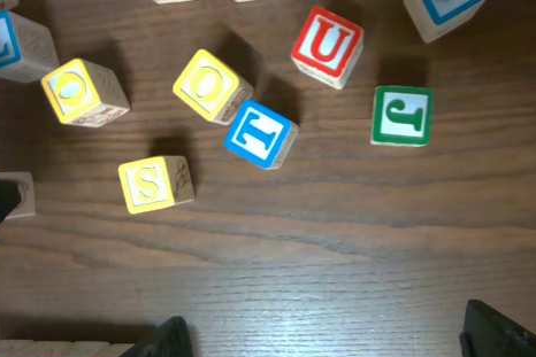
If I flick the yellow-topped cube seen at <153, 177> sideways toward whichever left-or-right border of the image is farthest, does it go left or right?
right

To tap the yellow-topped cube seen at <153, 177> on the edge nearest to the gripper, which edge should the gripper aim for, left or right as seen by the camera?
right

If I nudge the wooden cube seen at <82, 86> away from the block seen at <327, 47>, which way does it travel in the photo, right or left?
left

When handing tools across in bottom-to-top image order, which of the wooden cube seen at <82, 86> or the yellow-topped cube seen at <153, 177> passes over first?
the yellow-topped cube

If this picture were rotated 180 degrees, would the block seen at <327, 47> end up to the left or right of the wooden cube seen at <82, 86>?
left

